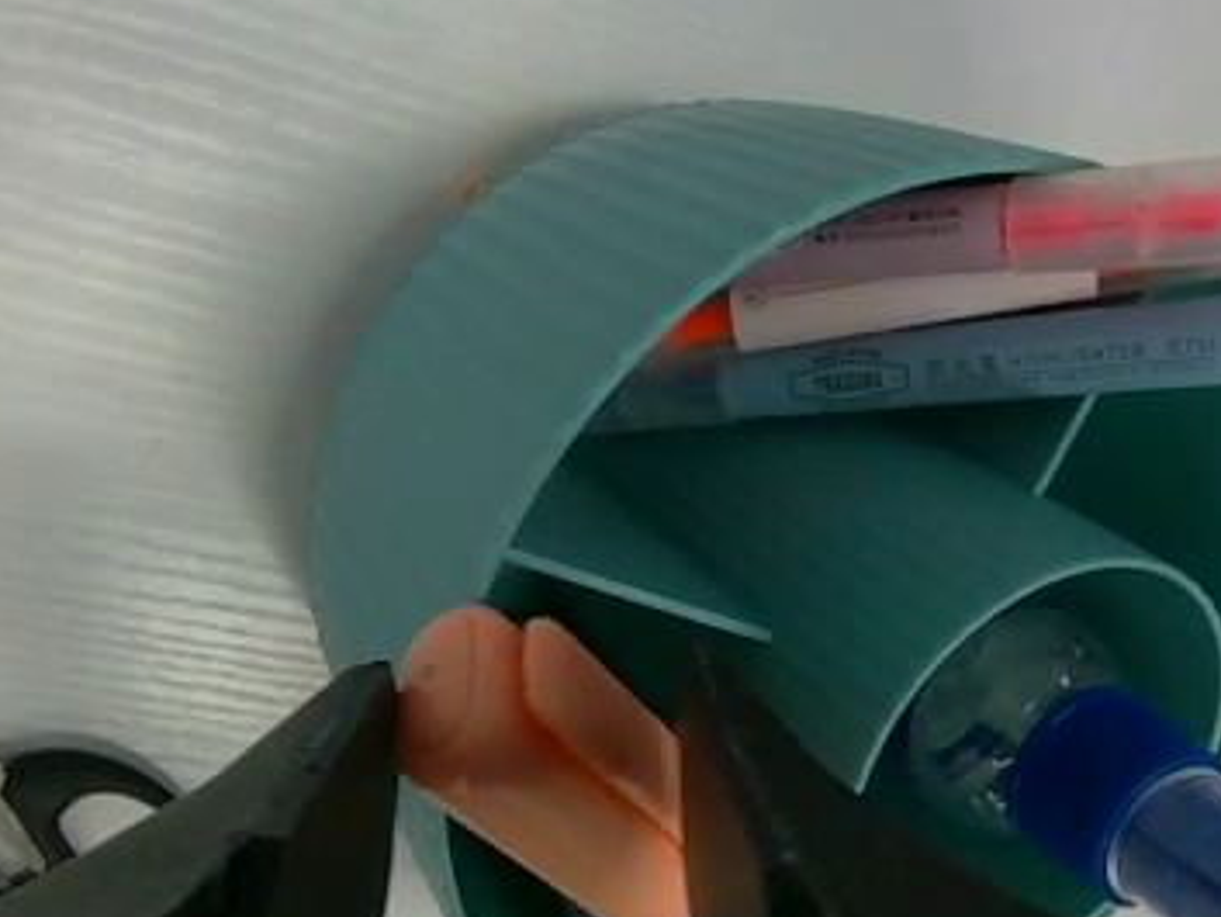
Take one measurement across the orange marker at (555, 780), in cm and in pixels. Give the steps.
Actual size ≈ 2.1 cm
Endpoints: (501, 852), (624, 689)
Apparent size = √((624 − 501)² + (852 − 689)²) = 204 px
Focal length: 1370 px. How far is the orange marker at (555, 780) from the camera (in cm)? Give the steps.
Depth = focal length × actual size ÷ apparent size = 1370 × 2.1 ÷ 204 = 14.1 cm
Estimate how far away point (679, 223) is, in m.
0.173
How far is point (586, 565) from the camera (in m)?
0.171
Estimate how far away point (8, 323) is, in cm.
21.4
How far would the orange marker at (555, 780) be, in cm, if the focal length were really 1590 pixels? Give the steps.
Depth = focal length × actual size ÷ apparent size = 1590 × 2.1 ÷ 204 = 16.4 cm
